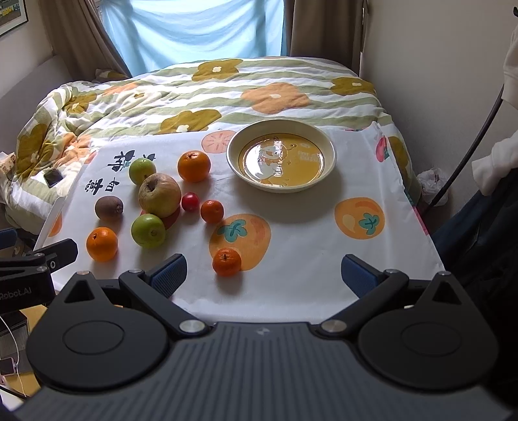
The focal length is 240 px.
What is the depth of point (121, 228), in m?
0.376
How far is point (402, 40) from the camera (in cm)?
81.3
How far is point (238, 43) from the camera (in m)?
1.443
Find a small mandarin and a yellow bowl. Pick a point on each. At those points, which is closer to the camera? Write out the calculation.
Small mandarin: at (227, 261), depth ~ 30.7 cm
Yellow bowl: at (326, 168), depth ~ 41.7 cm
Comparison: 30.7 < 41.7
Answer: small mandarin
